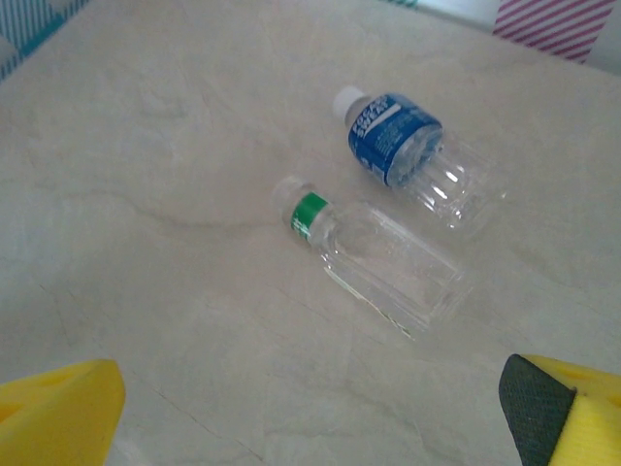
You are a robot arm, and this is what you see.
Question: What's the actual width across the blue-labelled bottle at pixel (398,141)? Roughly is fine. Use a full sentence.
Answer: To fit around the blue-labelled bottle at pixel (398,141), the fingers should spread 0.06 m.

Question: What is the maximum extent of the blue-labelled bottle at pixel (398,141)? Roughly is fine. Use a full sentence.
Answer: The real-world length of the blue-labelled bottle at pixel (398,141) comes to approximately 0.16 m.

Question: At what distance from the camera does the blue-labelled bottle at pixel (398,141) appear? Roughly is fine. Use a full sentence.
Answer: Looking through the camera, the blue-labelled bottle at pixel (398,141) is about 0.28 m away.

